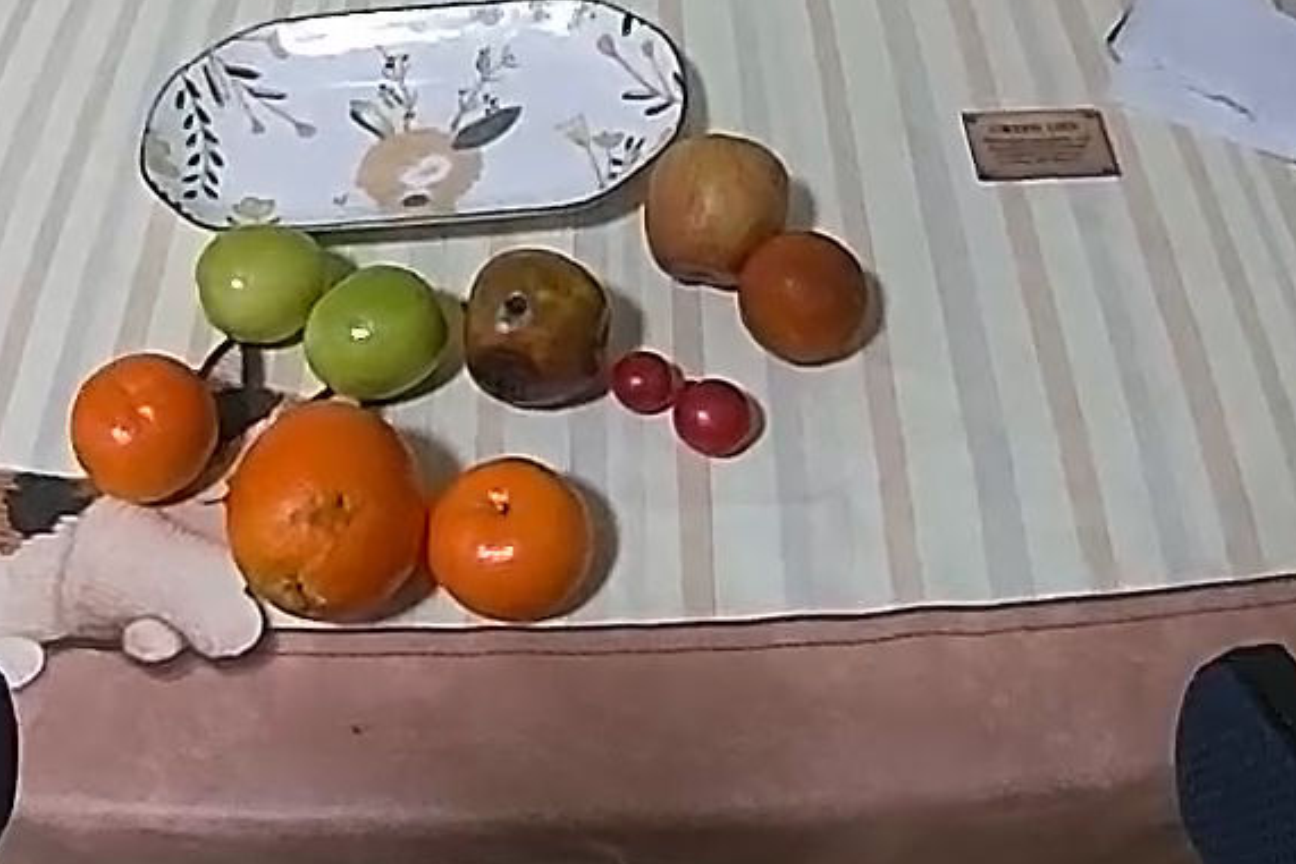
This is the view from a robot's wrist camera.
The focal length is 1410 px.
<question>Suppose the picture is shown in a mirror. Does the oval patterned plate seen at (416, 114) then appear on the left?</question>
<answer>no</answer>
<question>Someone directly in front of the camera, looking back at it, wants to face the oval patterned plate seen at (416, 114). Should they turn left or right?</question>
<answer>right</answer>
